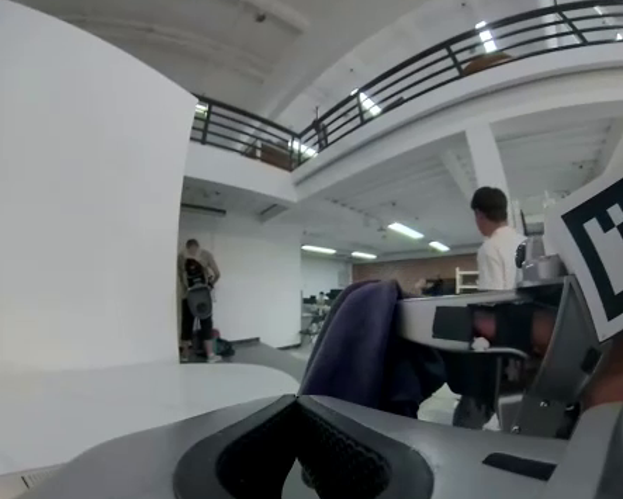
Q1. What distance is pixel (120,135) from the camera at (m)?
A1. 0.659

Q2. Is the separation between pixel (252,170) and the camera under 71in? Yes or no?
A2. no

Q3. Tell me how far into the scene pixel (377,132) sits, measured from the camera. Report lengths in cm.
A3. 229.6

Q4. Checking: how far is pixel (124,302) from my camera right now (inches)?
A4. 24.0

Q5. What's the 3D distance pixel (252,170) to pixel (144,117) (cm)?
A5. 228.1

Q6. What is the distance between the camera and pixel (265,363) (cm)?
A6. 282.8

